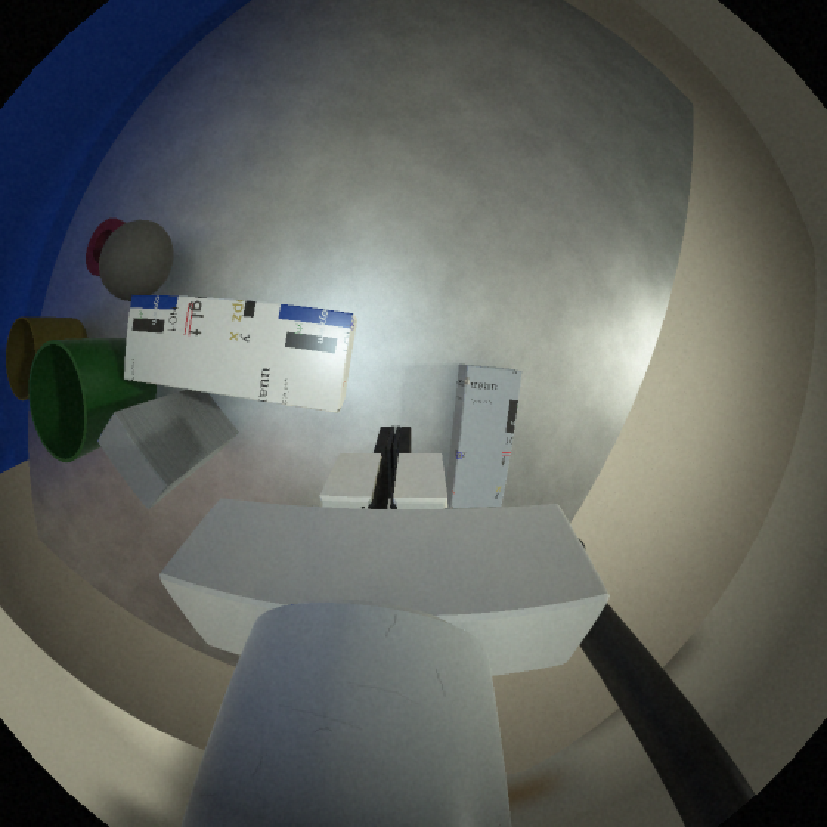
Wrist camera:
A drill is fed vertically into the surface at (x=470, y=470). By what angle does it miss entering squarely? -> approx. 0°
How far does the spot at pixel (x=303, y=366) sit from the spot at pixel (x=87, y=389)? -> approx. 15.8 centimetres
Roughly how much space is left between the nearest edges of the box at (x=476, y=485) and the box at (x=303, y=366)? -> approx. 8.4 centimetres
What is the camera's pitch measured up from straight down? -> approx. 14°
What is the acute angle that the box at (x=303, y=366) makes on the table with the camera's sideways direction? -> approx. 10°
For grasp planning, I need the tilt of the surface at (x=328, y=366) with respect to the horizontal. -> approx. 0°
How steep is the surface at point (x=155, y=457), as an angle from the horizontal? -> approx. 89°
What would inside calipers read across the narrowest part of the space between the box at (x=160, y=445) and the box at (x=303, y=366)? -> approx. 0.6 centimetres
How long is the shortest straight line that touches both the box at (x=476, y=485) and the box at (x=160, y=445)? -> approx. 17.8 centimetres
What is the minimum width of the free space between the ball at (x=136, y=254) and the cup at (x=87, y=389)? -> approx. 3.5 centimetres
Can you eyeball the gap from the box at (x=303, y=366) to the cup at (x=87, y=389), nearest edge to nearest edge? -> approx. 0.8 centimetres
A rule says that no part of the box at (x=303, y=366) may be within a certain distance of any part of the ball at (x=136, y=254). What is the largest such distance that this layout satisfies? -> approx. 0.4 centimetres
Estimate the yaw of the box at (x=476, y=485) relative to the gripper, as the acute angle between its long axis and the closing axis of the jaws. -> approx. 85°
